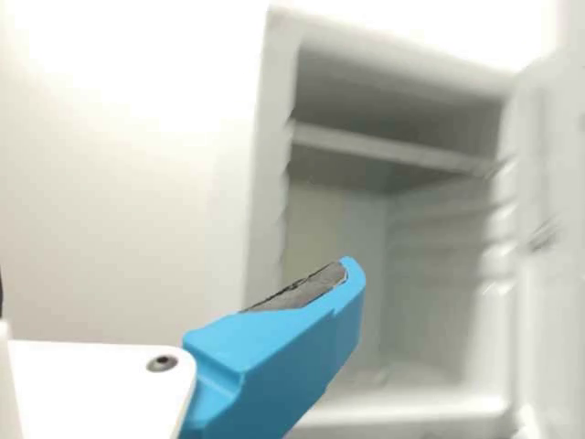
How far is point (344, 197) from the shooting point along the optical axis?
1.998ft

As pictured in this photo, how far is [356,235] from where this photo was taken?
0.613 metres

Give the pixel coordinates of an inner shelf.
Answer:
(393,151)

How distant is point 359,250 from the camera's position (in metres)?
0.614

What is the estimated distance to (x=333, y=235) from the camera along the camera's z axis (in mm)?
604

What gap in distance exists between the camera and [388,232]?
24.57 inches

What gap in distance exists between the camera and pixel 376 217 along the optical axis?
62.2cm
